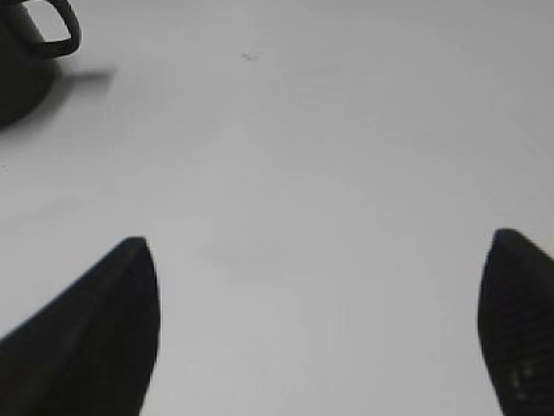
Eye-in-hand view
Depth of pixel 305,82 minus depth of pixel 427,341 (centimetres)? Answer: 10.8
camera to pixel 100,194 distance pls
(Unit: centimetres) Answer: 40.2
Estimate how far pixel 544,183 lies from pixel 495,228 in the physical scene. (Unit: centimetres) Answer: 4.4
Checking: how far is pixel 544,183 from my camera right now (centimetres)? Answer: 36.9
Measure pixel 386,269 to pixel 427,341, straight line. (Unit: centimetres) Answer: 4.4
